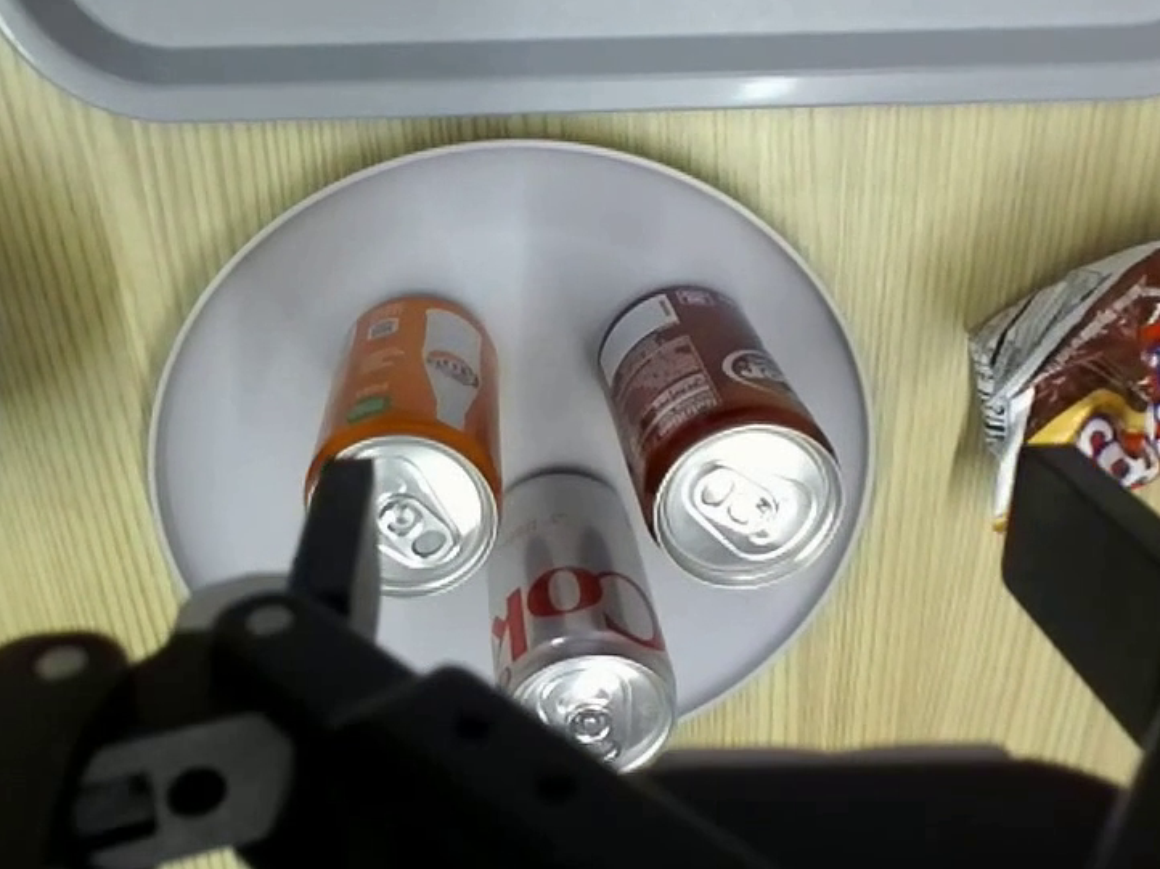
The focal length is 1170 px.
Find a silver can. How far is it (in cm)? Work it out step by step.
Location: (577, 604)
Edges: (489, 643), (651, 601)
Span in pixels = √((651 − 489)² + (643 − 601)²) = 167 px
Physical span ≈ 5.4 cm
Depth = focal length × physical span / span in pixels = 1170 × 5.4 / 167 = 37.8 cm
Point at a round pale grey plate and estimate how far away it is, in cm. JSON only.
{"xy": [527, 209], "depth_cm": 39.5}
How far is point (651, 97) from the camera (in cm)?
36.7
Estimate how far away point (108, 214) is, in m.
0.398
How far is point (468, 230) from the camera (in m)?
0.399
